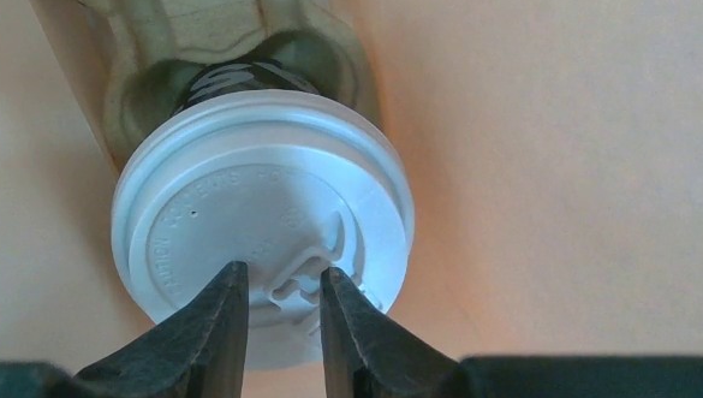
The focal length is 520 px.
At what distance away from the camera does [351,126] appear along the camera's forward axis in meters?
0.16

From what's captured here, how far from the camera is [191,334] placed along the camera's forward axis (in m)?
0.09

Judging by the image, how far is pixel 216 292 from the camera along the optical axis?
0.12 m

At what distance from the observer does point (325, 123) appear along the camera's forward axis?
158 mm

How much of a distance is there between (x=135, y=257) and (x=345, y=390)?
10.2cm

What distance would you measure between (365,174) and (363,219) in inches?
0.63

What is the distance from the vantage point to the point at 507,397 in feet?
0.11

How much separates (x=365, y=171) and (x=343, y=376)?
8.6cm

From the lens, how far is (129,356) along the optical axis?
0.08m

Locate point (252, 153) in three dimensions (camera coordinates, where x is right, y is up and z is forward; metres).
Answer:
(-0.030, 0.014, 0.154)

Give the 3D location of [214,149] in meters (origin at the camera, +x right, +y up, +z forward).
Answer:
(-0.041, 0.015, 0.153)

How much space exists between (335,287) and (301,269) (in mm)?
53

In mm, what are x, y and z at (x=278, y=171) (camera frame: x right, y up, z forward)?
(-23, 8, 159)

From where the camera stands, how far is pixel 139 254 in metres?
0.16

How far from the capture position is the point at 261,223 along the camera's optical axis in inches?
6.53

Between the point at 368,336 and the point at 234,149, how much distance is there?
8.1 cm

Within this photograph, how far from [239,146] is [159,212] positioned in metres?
0.03

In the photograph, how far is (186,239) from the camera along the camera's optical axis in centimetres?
16.3
